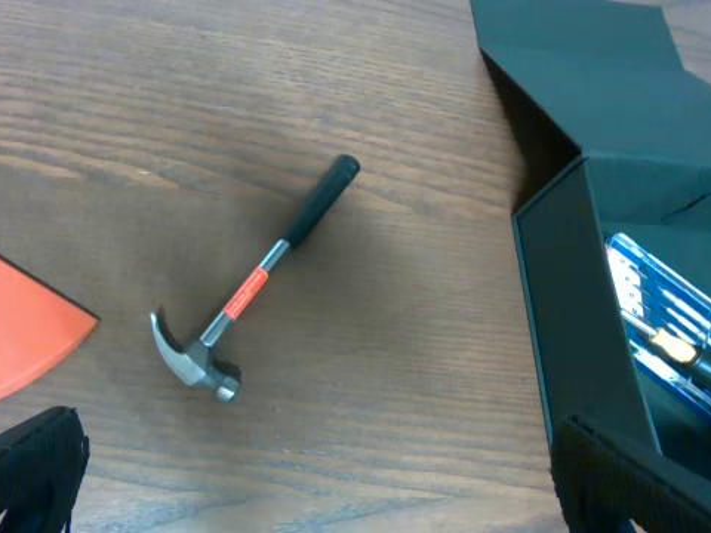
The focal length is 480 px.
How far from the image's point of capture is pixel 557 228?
307mm

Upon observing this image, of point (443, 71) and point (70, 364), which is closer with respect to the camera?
point (70, 364)

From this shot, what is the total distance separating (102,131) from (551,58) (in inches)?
14.32

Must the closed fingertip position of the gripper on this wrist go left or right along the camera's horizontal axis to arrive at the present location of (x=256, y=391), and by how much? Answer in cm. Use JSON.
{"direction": "left", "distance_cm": 4.9}

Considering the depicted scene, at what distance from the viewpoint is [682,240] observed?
1.254ft

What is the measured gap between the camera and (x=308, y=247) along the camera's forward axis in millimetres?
314

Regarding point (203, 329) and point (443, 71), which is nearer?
point (203, 329)

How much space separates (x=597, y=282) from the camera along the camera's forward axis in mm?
269

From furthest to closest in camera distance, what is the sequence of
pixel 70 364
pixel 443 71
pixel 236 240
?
1. pixel 443 71
2. pixel 236 240
3. pixel 70 364

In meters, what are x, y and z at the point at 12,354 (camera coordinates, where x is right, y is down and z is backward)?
(-0.183, 0.047, -0.243)

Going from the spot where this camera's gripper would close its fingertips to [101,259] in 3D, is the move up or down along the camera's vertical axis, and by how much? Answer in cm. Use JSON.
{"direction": "up", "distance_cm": 3.8}

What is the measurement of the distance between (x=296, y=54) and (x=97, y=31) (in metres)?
0.15

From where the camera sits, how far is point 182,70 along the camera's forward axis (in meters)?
0.34

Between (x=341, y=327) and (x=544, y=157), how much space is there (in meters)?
0.22

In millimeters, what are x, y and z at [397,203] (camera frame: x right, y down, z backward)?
(29, -44, -341)

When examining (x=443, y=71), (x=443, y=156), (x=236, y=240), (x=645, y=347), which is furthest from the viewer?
(x=443, y=71)

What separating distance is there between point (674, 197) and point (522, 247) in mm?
106

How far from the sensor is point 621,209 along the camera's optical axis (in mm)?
354

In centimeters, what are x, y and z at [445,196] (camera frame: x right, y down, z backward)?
(6.4, -5.1, -35.3)

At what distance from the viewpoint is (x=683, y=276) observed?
0.37 metres

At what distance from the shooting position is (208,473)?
0.25 m

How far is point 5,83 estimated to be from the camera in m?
0.31

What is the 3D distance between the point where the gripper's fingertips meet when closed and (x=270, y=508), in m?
0.19

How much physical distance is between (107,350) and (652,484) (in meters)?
0.27

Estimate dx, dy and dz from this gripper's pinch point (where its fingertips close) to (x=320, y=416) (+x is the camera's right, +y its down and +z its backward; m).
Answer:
(-0.013, 0.053, -0.182)

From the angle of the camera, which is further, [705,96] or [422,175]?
[705,96]

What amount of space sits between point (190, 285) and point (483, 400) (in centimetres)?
19.4
